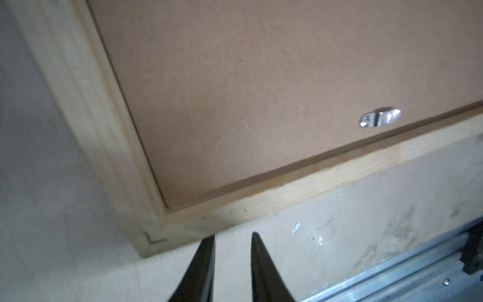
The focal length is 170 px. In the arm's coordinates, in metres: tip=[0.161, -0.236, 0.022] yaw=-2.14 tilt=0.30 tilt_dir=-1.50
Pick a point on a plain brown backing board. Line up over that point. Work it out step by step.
Plain brown backing board: at (252, 83)
Spot straight below the gripper: (224, 223)
Gap right in the picture ~ 0.014 m
Gap up in the picture ~ 0.080 m
Picture right, in the arm's axes = (cos(yaw), sin(yaw)) = (cos(-2.14), sin(-2.14)) = (-0.539, -0.842)
Picture up, in the arm's axes = (-sin(yaw), cos(yaw)) = (0.842, -0.539)
Move = gap right * picture right + gap up * picture up = 0.014 * (-0.539, -0.842) + 0.080 * (0.842, -0.539) = (0.060, -0.055) m
Target = tip + move = (0.161, -0.236) + (0.060, -0.055) = (0.221, -0.291) m
Distance to move = sqrt(0.060**2 + (-0.055)**2) = 0.081 m
Lined up to begin with (within 0.02 m)? 0.081 >= 0.02, so no
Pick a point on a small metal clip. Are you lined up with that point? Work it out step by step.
Small metal clip: at (376, 118)
Spot straight below the gripper: (224, 223)
Gap right in the picture ~ 0.101 m
Gap up in the picture ~ 0.061 m
Picture right, in the arm's axes = (cos(yaw), sin(yaw)) = (cos(-2.14), sin(-2.14)) = (-0.539, -0.842)
Picture up, in the arm's axes = (-sin(yaw), cos(yaw)) = (0.842, -0.539)
Move = gap right * picture right + gap up * picture up = 0.101 * (-0.539, -0.842) + 0.061 * (0.842, -0.539) = (-0.003, -0.118) m
Target = tip + move = (0.161, -0.236) + (-0.003, -0.118) = (0.158, -0.354) m
Distance to move = sqrt((-0.003)**2 + (-0.118)**2) = 0.118 m
Lined up (within 0.02 m)? 0.118 >= 0.02, so no
